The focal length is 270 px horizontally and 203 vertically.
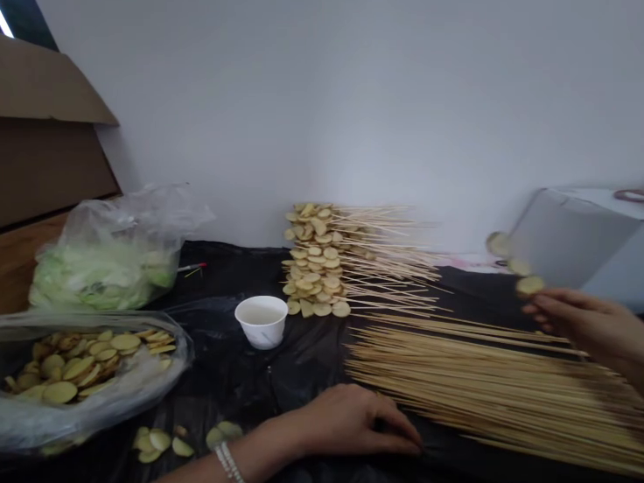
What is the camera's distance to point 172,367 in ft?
1.038

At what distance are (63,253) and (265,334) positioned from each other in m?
0.319

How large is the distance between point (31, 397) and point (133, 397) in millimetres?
115

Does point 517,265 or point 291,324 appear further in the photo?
point 291,324

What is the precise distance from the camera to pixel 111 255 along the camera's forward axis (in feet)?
1.272

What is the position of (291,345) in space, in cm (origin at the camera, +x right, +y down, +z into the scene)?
(-4.7, 20.6, 39.0)

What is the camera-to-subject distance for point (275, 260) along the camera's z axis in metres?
0.657

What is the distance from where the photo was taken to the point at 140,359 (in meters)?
0.324

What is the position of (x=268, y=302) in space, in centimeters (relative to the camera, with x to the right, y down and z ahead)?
(-7.7, 11.5, 37.5)

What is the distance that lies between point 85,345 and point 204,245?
0.423 metres

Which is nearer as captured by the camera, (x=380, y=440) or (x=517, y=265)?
(x=380, y=440)

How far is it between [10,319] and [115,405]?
6.61 inches

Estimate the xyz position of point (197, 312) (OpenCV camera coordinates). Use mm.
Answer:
(-215, 160, 432)

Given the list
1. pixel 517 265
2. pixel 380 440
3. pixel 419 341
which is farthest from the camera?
pixel 419 341

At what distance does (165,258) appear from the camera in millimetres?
440

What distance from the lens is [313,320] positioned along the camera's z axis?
450 millimetres

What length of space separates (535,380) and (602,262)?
272mm

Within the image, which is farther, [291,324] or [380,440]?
[291,324]

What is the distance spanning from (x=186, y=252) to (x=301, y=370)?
0.499 metres

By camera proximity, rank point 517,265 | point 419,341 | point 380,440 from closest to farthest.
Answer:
point 380,440 < point 517,265 < point 419,341

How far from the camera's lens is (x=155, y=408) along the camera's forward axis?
0.274 m

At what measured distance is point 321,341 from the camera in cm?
40.2

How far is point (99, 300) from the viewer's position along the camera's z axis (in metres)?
0.352
